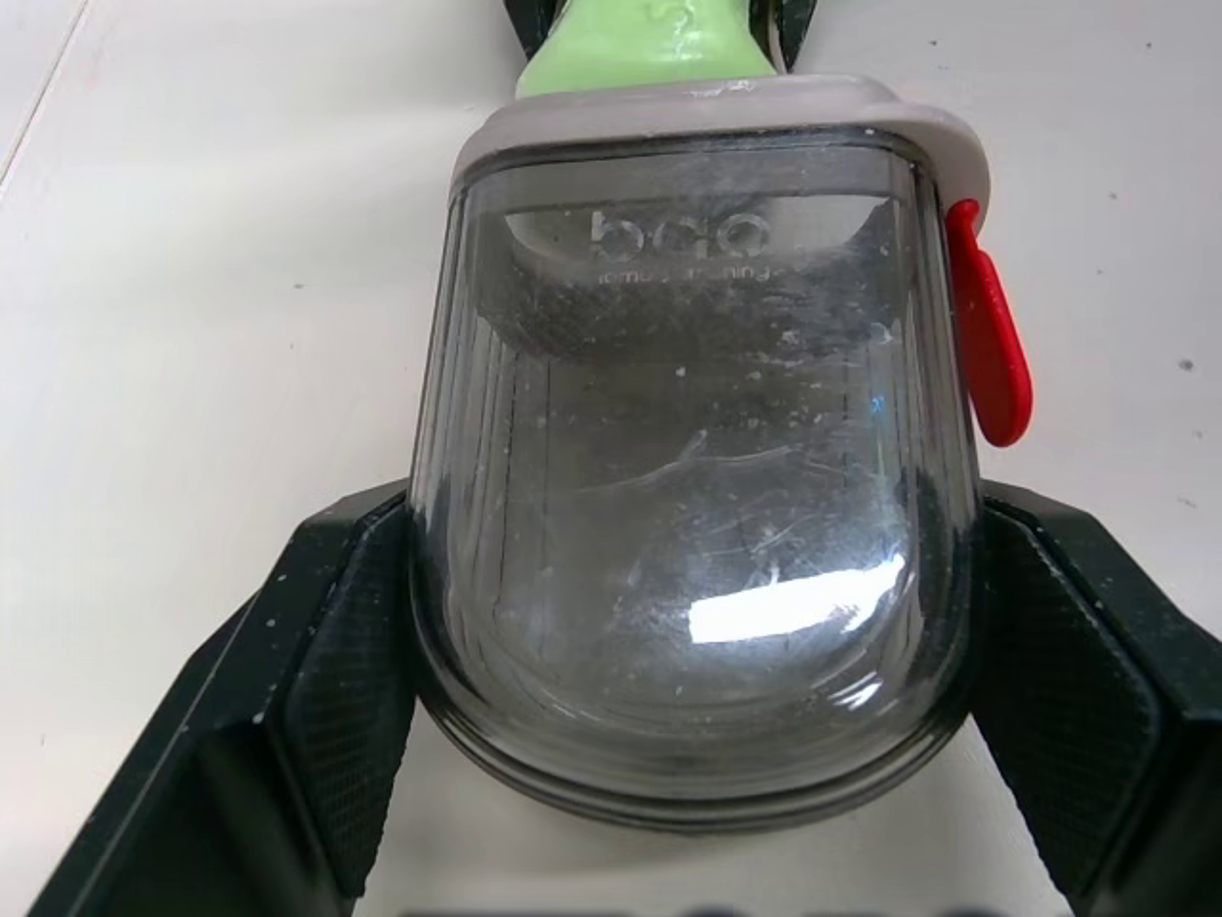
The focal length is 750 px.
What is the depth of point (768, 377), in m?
0.085
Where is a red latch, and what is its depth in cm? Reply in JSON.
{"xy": [988, 341], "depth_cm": 9.5}
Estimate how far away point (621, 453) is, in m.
0.083
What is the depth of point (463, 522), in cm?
8.2
